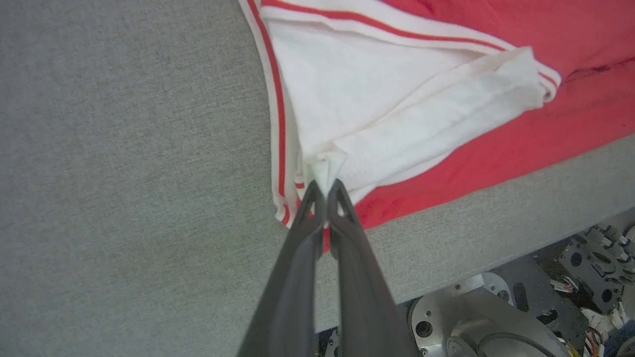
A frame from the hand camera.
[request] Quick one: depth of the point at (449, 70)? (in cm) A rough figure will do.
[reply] 13 cm.
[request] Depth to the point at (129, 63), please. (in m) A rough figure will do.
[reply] Looks like 0.14 m.
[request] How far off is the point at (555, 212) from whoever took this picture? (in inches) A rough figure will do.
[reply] Close to 7 in.
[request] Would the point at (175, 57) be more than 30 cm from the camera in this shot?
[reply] no
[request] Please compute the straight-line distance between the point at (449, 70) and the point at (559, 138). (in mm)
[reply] It's about 103 mm.
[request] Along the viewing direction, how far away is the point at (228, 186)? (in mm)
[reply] About 145 mm from the camera.
